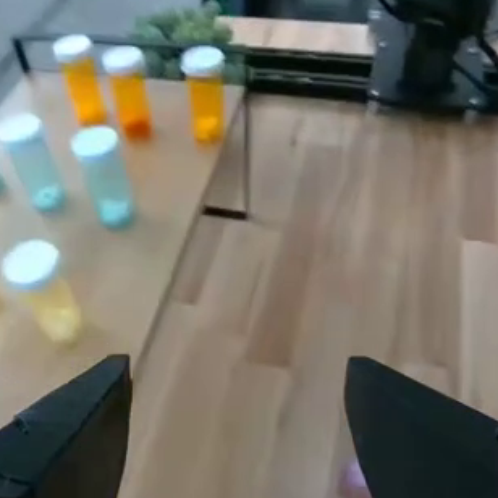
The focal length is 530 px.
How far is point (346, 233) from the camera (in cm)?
51.1
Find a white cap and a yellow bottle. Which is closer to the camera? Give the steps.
White cap: at (29, 261), depth ≈ 24.5 cm
Yellow bottle: at (123, 59), depth ≈ 34.9 cm
Compare the depths: 24.5 < 34.9
Answer: white cap
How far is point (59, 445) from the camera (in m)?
0.07
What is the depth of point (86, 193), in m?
0.36
